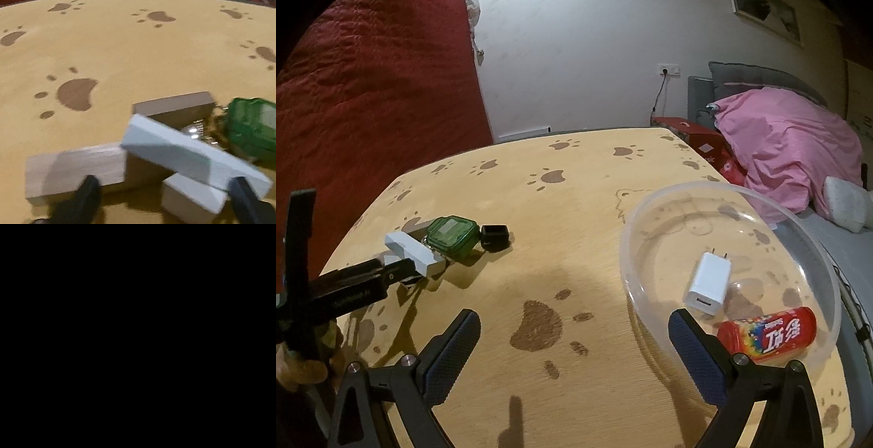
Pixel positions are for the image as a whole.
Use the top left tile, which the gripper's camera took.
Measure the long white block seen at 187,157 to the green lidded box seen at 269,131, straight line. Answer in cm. roughly 6.0cm
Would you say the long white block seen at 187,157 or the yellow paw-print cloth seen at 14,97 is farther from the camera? the yellow paw-print cloth
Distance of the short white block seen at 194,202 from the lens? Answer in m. roughly 0.106m
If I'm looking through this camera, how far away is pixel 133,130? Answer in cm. roughly 11.8cm
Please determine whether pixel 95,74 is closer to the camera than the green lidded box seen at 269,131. no
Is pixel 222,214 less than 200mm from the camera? yes
